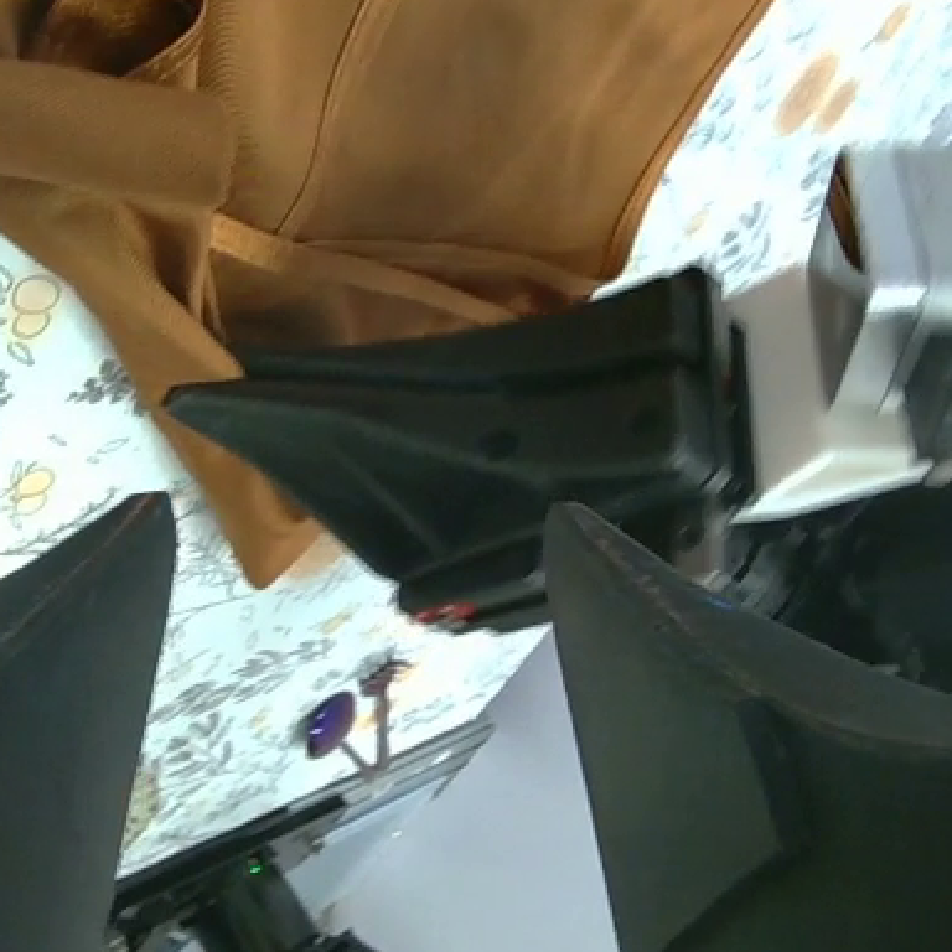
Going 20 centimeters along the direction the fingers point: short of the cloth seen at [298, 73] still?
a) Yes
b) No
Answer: b
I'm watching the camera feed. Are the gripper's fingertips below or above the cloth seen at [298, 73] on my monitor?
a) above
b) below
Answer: b
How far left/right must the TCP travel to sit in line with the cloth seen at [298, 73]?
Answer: Left: 0.014 meters.
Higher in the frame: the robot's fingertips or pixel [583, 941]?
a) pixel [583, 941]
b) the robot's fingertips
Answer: b
